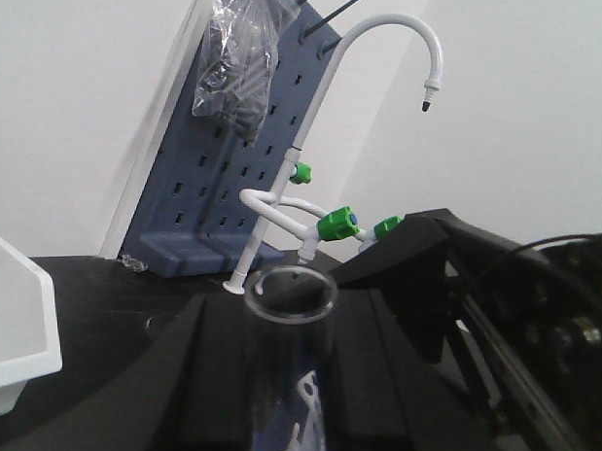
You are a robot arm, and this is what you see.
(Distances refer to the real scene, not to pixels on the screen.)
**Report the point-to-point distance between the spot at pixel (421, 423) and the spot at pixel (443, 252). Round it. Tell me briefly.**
It's about 0.10 metres.

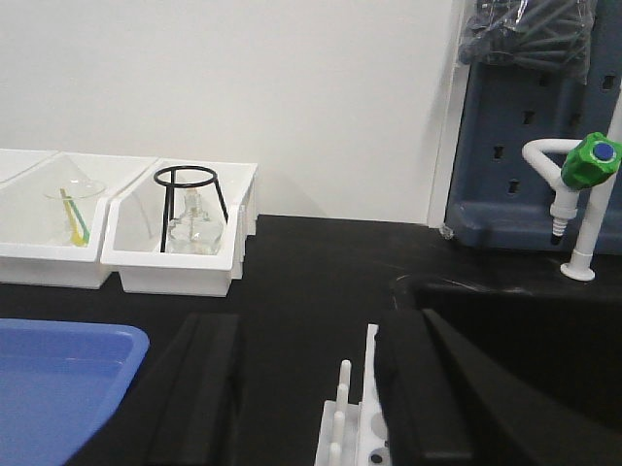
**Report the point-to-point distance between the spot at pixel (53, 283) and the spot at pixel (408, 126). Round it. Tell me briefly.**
It's about 0.55 metres.

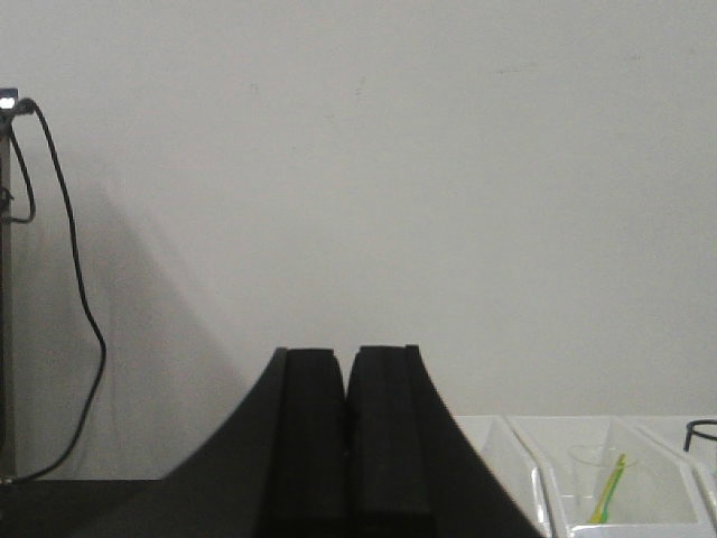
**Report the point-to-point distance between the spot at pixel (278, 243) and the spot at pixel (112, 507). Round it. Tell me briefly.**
It's about 0.43 metres.

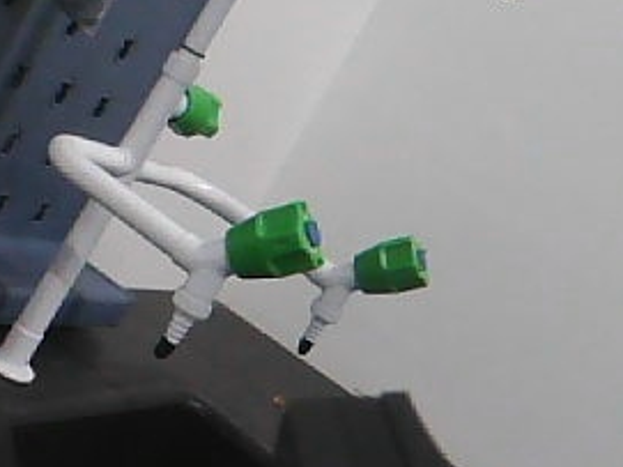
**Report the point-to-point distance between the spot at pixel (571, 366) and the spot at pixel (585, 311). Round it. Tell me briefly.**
It's about 0.07 metres.

